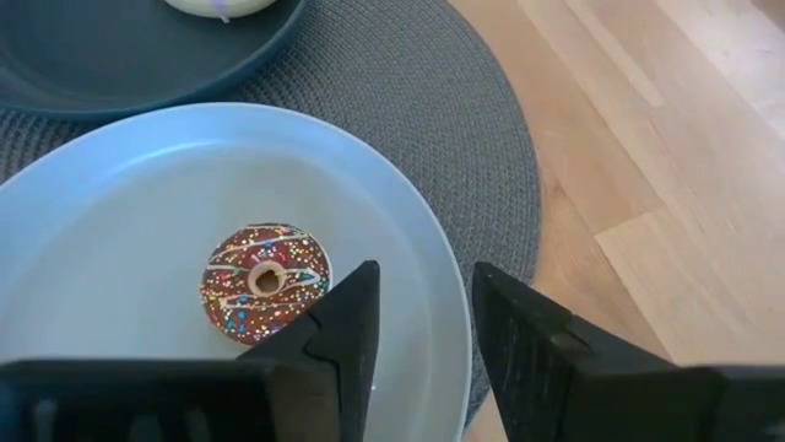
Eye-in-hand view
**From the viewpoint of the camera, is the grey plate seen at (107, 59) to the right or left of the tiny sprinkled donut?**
Left

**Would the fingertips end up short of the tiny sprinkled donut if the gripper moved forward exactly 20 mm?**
Yes

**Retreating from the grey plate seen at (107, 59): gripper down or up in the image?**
Down

